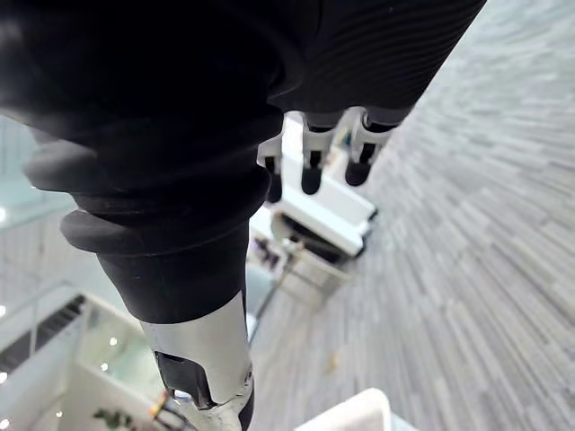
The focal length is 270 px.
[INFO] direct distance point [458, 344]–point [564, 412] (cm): 34.3
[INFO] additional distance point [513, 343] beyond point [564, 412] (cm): 18.9
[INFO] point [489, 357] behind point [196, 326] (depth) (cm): 69.7
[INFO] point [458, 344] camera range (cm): 87.8
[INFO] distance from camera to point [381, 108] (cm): 7.1
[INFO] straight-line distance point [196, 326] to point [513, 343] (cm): 96.5
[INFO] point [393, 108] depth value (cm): 7.1
